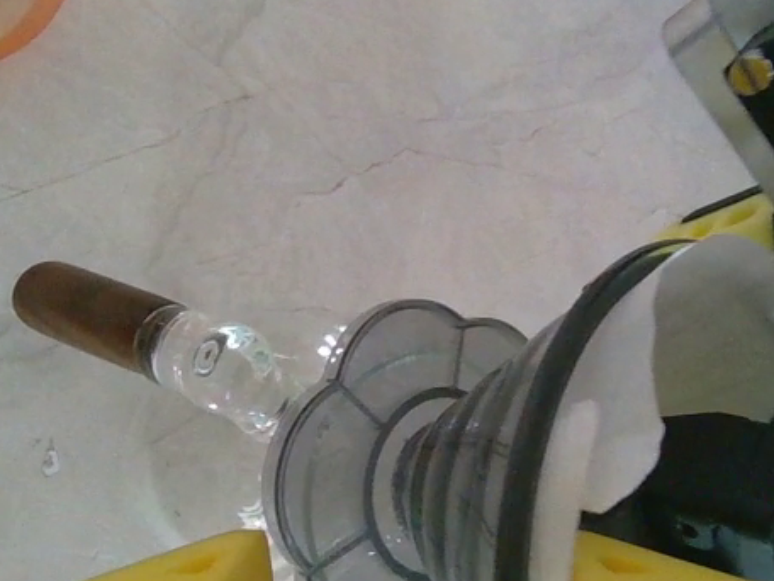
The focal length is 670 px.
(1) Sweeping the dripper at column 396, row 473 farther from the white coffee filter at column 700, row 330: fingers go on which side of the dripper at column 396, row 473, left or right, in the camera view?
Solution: right
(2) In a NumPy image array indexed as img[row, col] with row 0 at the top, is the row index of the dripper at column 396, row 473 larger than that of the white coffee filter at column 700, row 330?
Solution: yes
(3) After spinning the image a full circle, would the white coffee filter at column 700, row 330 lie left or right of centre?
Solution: right
